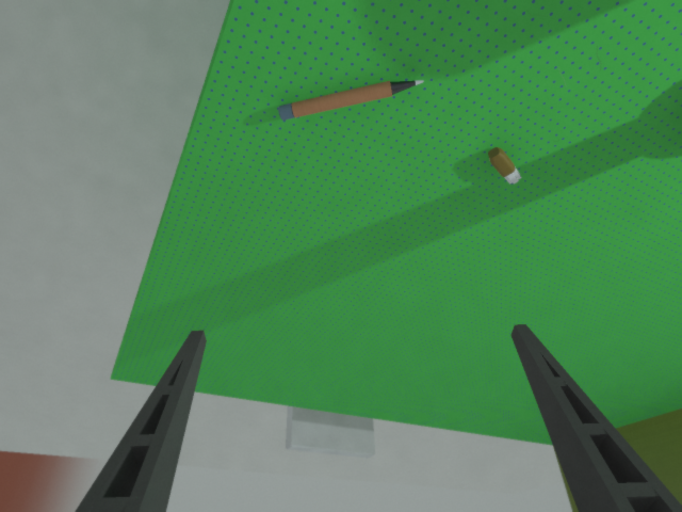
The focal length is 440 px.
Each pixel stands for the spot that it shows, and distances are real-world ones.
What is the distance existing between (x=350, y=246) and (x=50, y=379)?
2455 mm

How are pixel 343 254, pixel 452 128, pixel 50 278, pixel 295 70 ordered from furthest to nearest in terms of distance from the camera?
1. pixel 50 278
2. pixel 343 254
3. pixel 452 128
4. pixel 295 70

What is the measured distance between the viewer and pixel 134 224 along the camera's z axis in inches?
54.13

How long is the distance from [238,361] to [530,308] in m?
0.473

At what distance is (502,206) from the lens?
463 mm

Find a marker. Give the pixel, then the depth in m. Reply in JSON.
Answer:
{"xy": [344, 98], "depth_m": 0.346}

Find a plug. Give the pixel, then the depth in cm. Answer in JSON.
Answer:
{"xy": [503, 164], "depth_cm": 40.0}

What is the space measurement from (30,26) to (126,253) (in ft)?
2.476

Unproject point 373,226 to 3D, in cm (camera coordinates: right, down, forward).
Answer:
(3.6, -3.2, 48.4)

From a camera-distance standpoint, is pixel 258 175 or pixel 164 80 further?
pixel 164 80

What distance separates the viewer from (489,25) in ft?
1.029

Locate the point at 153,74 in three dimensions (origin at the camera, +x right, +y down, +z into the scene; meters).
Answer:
(-0.416, -0.404, 0.982)

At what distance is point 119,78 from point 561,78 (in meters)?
0.960

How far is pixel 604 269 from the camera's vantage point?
0.560 meters

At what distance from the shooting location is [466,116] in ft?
1.227

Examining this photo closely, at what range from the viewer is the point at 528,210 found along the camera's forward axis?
1.539ft

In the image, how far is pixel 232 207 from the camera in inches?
17.89

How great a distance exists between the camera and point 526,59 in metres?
0.335

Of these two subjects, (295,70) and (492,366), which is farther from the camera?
(492,366)
